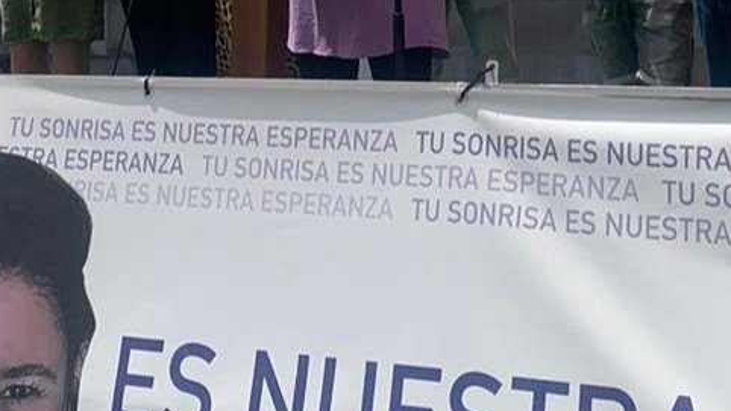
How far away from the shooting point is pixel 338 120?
239 cm

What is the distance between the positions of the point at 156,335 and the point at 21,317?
28 cm

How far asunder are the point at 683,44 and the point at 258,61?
5.93 ft

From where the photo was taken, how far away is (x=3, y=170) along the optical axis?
262cm

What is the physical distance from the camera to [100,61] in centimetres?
1086

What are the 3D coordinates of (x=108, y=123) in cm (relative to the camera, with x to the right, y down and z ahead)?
(-44, -14, 256)

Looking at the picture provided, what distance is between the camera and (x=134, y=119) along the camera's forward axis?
2.54 metres

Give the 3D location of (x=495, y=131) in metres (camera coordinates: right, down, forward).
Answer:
(0.20, -0.11, 2.29)

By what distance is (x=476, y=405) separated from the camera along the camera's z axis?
2227 mm

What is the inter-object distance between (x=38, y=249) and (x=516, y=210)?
855mm

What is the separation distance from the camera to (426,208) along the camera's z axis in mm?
2316

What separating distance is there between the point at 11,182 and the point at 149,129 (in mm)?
285

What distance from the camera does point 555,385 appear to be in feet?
7.22

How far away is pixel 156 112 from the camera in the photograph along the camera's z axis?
2.53 meters

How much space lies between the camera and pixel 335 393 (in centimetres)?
232

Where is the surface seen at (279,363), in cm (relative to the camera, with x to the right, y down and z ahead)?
(-14, 25, 236)
